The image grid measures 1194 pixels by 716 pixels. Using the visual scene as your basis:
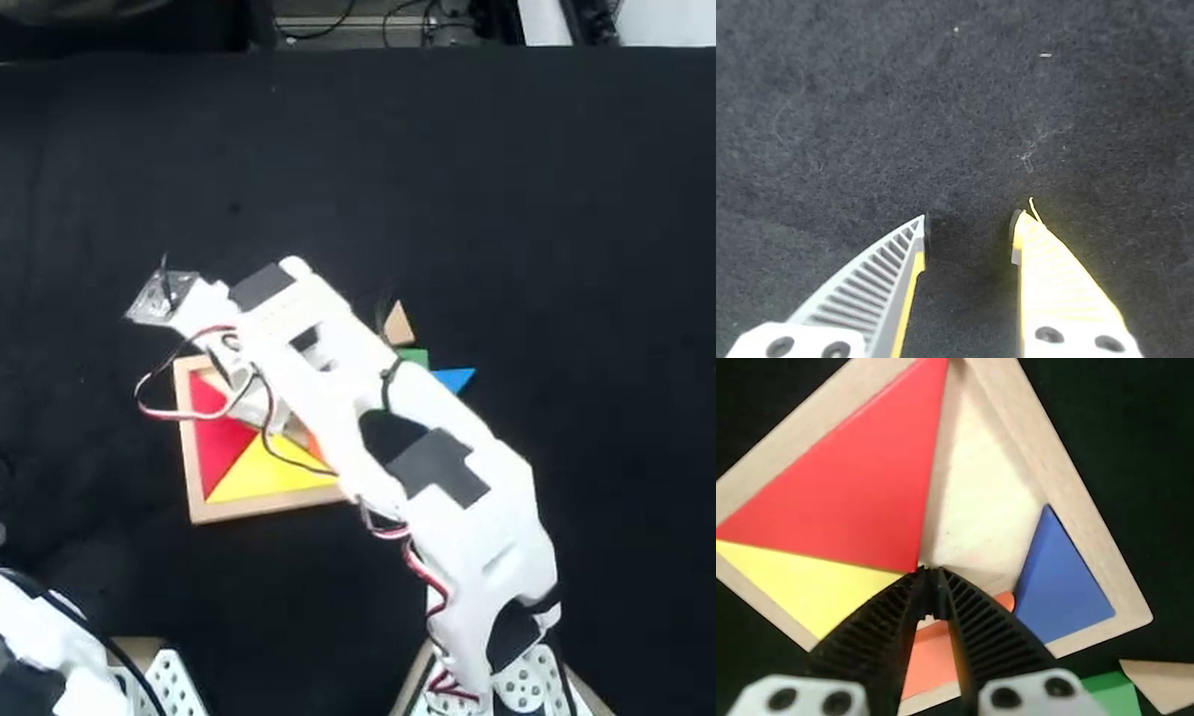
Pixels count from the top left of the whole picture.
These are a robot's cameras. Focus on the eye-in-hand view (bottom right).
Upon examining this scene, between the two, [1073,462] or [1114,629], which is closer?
[1073,462]

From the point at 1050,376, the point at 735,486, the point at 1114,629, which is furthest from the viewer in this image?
the point at 1114,629

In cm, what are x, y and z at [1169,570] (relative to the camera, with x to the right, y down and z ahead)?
(7.4, 1.2, 12.1)

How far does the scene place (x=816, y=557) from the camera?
0.422 ft

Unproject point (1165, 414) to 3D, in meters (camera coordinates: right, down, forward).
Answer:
(0.058, -0.035, 0.097)

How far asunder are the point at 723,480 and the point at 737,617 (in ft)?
0.214

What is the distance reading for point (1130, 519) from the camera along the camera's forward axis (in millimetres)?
112

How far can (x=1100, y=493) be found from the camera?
108 millimetres

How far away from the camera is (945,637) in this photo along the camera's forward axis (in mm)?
141

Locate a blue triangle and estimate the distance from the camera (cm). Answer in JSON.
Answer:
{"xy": [1059, 582], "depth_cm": 12.5}

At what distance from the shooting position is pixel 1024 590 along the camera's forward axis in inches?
5.06

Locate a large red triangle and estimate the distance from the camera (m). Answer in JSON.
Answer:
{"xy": [859, 485], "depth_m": 0.113}

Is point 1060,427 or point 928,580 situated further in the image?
point 928,580

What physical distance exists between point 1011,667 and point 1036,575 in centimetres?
4.5

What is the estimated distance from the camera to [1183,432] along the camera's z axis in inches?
3.89

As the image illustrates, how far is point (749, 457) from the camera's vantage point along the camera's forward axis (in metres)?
0.109

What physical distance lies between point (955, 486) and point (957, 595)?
0.124 feet

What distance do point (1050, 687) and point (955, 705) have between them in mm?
104

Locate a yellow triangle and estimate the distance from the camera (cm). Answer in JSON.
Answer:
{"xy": [806, 582], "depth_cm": 13.5}

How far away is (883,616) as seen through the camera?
0.103 metres
